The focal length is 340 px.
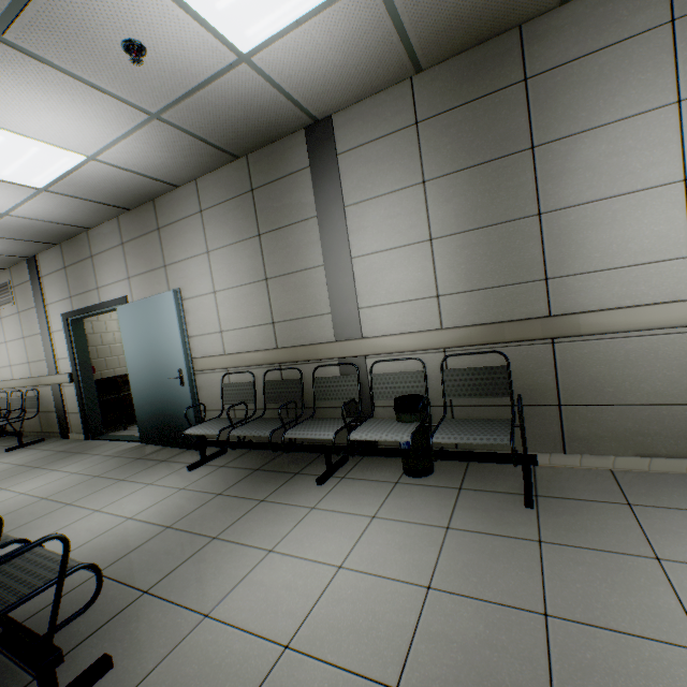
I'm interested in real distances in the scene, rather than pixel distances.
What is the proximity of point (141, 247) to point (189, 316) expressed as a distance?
1.28 metres

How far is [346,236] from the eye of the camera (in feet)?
10.8

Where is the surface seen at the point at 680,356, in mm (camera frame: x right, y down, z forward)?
(2260, 90, 2307)

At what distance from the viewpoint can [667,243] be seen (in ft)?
7.45

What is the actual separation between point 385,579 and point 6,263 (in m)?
8.16

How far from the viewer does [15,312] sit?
21.8ft

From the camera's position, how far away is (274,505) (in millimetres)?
2734

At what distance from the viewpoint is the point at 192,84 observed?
2.59 meters

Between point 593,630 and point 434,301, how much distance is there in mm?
2237

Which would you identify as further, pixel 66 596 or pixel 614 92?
pixel 614 92

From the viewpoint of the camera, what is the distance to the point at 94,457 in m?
4.77

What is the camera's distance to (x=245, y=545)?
2.25 m

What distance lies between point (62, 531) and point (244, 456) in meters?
1.64

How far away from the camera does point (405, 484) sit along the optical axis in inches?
109

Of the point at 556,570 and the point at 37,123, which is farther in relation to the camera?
the point at 37,123

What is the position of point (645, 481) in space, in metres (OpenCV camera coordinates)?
(2.05, 0.93, 2.33)

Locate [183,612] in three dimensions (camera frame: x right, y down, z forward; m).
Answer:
(-0.82, 1.38, 1.76)

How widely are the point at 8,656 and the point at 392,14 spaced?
13.7 ft

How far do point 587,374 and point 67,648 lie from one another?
3492mm

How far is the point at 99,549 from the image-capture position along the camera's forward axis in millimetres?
2463

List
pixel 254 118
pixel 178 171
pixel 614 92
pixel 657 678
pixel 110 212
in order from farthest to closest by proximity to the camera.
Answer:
pixel 110 212, pixel 178 171, pixel 254 118, pixel 614 92, pixel 657 678

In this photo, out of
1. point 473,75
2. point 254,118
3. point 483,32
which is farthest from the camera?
point 254,118

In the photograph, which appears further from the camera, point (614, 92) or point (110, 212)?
point (110, 212)
